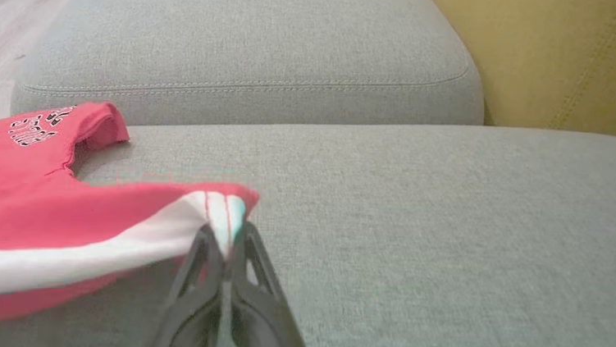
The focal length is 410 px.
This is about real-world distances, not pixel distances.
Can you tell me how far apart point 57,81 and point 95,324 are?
0.350m

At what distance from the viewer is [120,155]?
0.863 feet

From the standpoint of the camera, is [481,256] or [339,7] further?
[339,7]

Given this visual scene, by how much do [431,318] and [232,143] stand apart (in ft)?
0.552

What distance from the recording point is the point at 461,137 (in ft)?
1.085

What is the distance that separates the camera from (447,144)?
1.038ft

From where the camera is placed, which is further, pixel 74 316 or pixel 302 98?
pixel 302 98

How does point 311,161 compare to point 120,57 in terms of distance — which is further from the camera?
point 120,57

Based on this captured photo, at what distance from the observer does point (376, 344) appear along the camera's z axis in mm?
178

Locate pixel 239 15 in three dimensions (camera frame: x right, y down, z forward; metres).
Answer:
(-0.082, -0.187, 0.486)

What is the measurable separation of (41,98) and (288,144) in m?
0.307

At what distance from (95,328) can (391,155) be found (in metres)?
0.214

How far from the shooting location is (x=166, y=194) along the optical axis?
0.503 feet

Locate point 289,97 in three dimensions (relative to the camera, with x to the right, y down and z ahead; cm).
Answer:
(-2.1, -8.0, 43.6)

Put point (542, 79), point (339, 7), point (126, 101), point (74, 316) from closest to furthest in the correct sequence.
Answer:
point (74, 316)
point (126, 101)
point (542, 79)
point (339, 7)

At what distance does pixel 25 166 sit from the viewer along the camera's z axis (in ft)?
0.722

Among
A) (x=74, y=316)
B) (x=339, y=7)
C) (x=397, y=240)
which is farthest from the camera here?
(x=339, y=7)

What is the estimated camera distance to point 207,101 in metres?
0.425

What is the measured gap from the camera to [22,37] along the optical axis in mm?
1241

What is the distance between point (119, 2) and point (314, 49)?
27.3 centimetres

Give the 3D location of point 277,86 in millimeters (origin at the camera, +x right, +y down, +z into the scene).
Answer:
(-33, -91, 434)

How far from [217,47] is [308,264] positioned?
31.9 centimetres

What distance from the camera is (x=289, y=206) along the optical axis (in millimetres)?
236
